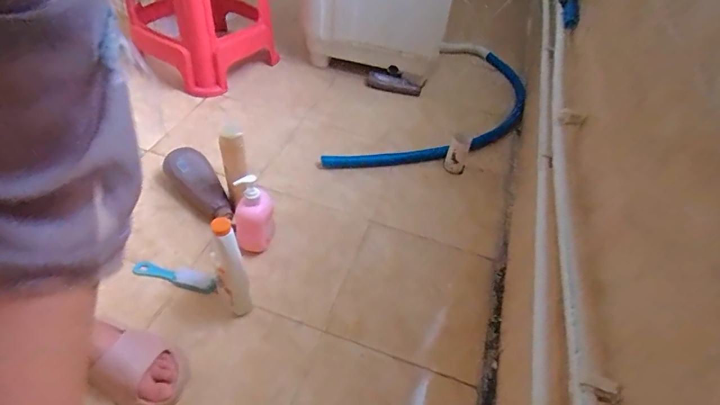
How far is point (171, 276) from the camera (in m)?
0.836
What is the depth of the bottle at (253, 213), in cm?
83.8
